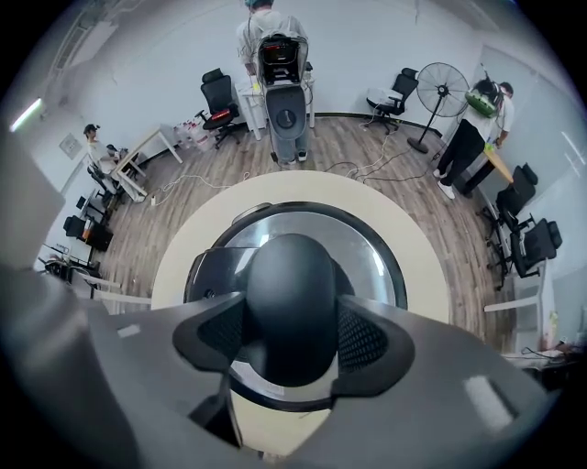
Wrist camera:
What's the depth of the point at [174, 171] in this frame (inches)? 77.5 in.
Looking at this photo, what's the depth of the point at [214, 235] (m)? 0.433 m.
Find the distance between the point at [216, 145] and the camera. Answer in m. 2.022 m.
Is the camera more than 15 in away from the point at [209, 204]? Yes.
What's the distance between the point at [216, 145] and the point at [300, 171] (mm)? 2364 mm.
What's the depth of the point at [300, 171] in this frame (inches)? 20.9 in.
